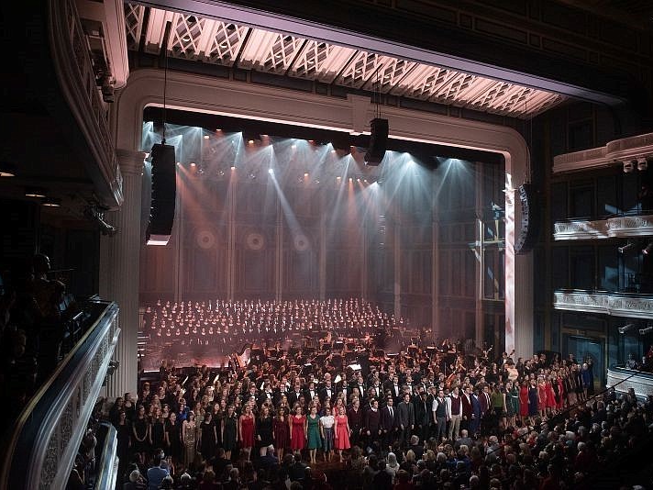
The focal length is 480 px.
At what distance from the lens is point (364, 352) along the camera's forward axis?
14.6 m

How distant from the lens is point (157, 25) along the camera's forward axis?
35.2ft

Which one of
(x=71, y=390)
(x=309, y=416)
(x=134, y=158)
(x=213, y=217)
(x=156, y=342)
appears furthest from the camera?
(x=213, y=217)

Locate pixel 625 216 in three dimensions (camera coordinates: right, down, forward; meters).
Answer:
(8.57, -0.83, 13.98)

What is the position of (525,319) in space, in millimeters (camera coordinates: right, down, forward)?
(6957, 2608, 16984)

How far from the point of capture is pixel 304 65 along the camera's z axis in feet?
43.1

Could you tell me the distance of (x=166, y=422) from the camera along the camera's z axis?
877cm

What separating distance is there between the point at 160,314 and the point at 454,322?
1183 cm

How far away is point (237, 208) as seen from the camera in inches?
852

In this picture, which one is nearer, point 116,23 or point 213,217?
point 116,23

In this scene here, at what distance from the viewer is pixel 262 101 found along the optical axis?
43.0 ft

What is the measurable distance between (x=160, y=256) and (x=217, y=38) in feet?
34.5

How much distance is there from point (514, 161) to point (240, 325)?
11.6 metres

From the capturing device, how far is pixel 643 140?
527 inches

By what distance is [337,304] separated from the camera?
2307cm

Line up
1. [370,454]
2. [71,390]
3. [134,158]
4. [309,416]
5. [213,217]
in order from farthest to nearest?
[213,217] → [134,158] → [309,416] → [370,454] → [71,390]

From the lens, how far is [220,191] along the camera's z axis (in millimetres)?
21337

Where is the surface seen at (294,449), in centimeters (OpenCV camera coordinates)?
(-62, 401, 950)

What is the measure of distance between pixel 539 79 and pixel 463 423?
8.62 metres

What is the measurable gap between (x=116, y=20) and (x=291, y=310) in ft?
46.5

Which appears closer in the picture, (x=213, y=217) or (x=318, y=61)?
(x=318, y=61)

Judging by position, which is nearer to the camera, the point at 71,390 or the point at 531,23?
the point at 71,390

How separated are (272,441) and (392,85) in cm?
1035
